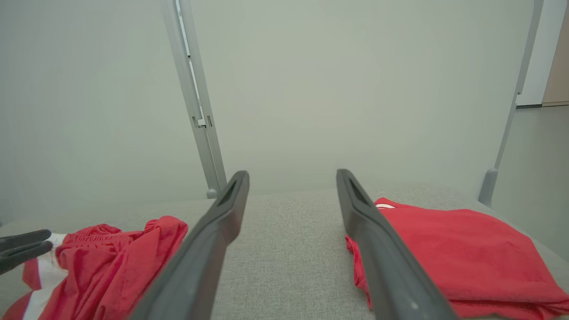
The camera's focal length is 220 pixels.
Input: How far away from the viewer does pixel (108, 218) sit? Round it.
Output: 0.44 metres.
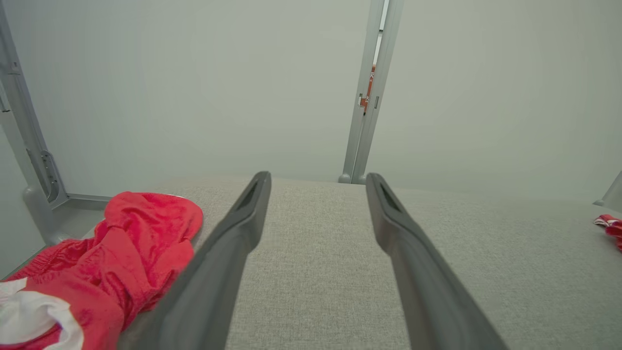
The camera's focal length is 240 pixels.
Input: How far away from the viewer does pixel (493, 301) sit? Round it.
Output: 0.26 metres.
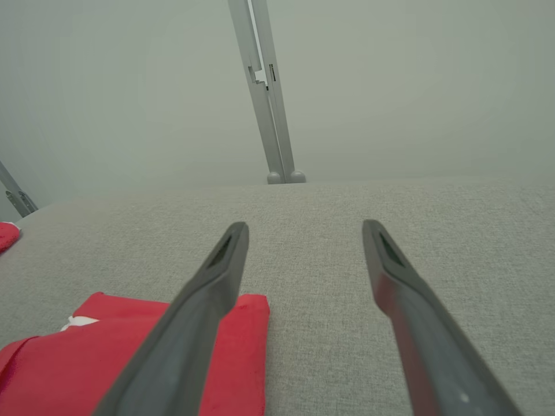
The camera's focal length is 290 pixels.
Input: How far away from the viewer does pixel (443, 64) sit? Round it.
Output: 0.54 metres.
